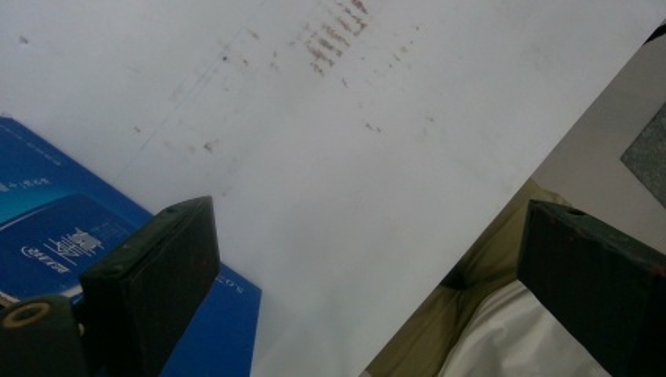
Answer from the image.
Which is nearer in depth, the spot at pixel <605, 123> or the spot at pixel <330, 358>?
The spot at pixel <330, 358>
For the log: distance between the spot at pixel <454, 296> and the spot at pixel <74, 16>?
55 centimeters
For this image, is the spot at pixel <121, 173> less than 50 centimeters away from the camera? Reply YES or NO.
YES
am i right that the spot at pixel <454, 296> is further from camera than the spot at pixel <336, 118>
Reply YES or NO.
YES
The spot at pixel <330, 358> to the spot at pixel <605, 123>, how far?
102 centimeters
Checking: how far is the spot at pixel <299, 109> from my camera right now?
29 centimeters
